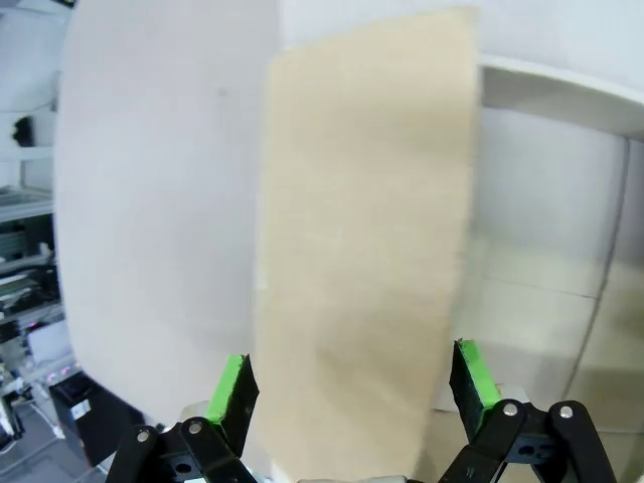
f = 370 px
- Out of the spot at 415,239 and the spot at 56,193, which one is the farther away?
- The spot at 56,193 is further away.
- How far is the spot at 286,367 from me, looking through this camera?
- Depth: 0.187 meters.
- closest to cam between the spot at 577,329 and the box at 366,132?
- That's the box at 366,132.
